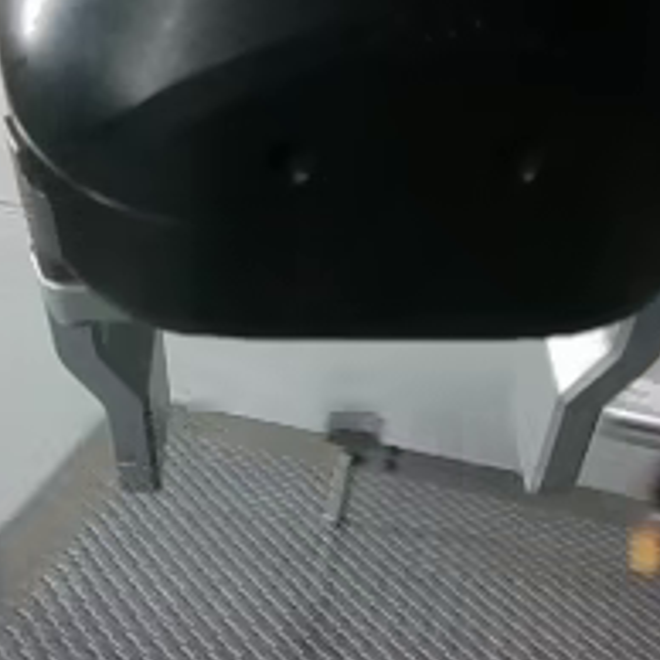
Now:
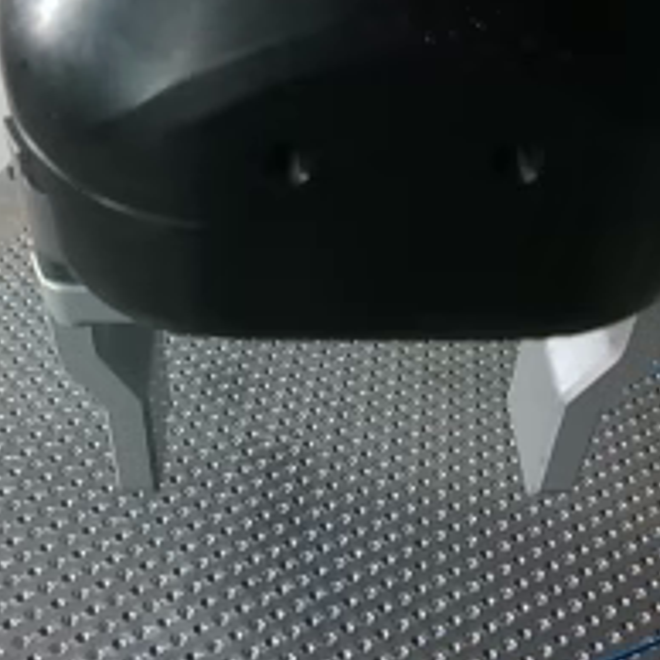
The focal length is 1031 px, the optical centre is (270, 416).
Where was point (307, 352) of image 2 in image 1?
[413, 624]
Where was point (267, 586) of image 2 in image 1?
out of view
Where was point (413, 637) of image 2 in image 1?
out of view
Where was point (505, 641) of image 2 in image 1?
out of view
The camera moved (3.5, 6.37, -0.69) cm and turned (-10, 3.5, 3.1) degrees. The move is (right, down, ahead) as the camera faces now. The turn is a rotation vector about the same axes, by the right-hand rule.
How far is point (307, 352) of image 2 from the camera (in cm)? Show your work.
In image 1: (413, 624)
Lens distortion: small
Corrected for the turn = (413, 624) rotated by (10, -3.5, -3.1) degrees = (353, 434)
Shift in y = 434 - 352 = 82 px
Pixels from centre = 434 - 416 = 18 px
Depth = (focal length * move down - pixels from centre * move ahead) / shift = (1031 * 6.37 - 18 * (-0.69)) / 82 = (6567.47 - (-12.42)) / 82 = 6579.89 / 82 = 80.2 cm
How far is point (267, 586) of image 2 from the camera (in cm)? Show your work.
In image 1: out of view, so can't triangulate
Depth: about 59.4 cm
